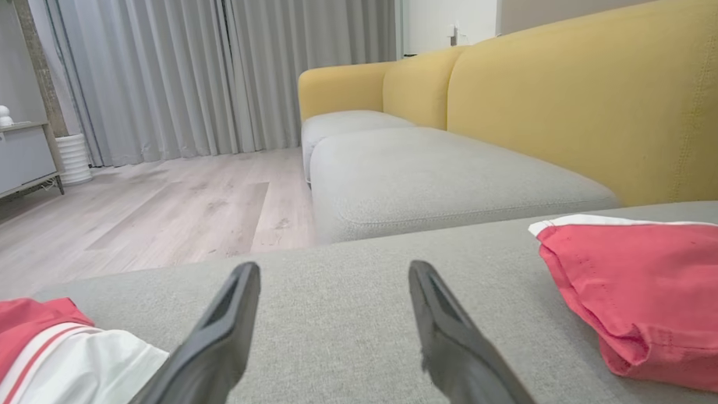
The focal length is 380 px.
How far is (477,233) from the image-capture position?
1.512 ft

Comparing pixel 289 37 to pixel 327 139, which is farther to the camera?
pixel 289 37

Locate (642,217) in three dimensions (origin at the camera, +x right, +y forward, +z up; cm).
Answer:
(35.9, 49.9, -2.1)

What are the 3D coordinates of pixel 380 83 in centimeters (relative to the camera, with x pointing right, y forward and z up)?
(15.0, 283.5, 83.7)

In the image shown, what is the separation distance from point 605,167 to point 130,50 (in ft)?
12.295

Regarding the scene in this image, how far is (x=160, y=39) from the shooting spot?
3.341 meters

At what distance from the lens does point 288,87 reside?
3.633 meters

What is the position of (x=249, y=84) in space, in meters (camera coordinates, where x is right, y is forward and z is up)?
(-1.011, 3.563, 1.070)

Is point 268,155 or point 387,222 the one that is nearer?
point 387,222

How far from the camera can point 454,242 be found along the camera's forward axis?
0.440 metres

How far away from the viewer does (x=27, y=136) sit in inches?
86.86

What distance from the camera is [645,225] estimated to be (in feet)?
0.992

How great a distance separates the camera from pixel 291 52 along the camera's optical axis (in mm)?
3565

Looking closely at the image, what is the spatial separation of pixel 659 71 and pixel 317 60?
321.8 centimetres

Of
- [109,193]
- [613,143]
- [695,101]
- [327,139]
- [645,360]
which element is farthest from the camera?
[109,193]

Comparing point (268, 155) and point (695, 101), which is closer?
point (695, 101)

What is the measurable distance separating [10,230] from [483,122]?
232.5cm

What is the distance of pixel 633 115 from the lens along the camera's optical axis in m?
0.767

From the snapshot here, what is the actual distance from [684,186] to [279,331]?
2.517 ft

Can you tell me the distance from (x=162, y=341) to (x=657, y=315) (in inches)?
13.61

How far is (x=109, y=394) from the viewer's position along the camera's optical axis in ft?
0.707

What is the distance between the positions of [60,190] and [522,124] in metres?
2.873

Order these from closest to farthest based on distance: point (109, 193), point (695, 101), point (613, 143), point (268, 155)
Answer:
point (695, 101) → point (613, 143) → point (109, 193) → point (268, 155)
